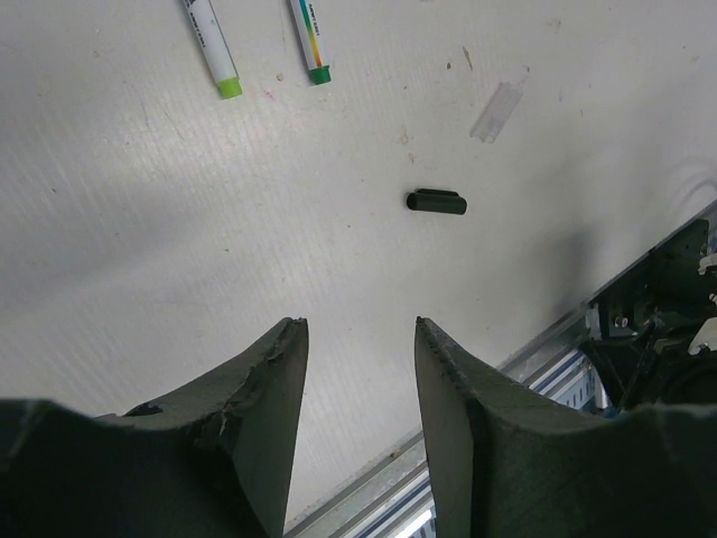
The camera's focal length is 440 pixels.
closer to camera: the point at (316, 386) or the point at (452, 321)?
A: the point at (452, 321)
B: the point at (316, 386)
B
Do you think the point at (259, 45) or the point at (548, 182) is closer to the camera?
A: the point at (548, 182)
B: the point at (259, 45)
B
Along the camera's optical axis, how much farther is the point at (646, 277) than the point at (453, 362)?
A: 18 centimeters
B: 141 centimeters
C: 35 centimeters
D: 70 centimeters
C
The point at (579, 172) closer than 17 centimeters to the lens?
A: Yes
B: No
B
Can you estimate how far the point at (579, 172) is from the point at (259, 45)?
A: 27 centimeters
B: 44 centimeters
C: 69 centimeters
A
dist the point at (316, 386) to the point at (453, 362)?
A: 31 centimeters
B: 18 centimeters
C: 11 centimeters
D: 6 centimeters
B
